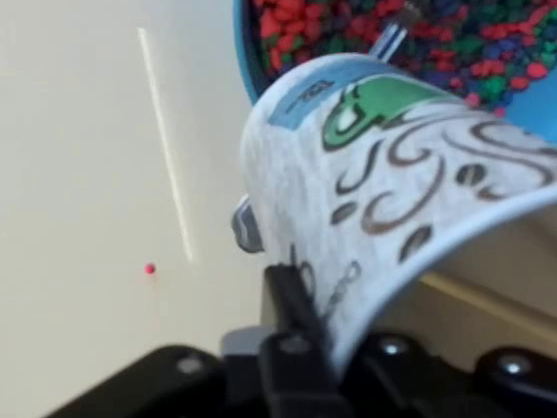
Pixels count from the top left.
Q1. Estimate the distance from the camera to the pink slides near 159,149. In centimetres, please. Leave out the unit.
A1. pink slides not visible

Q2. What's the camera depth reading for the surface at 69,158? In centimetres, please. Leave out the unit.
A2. 32.9

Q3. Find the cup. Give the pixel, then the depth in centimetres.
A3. 371,145, 15.7 cm

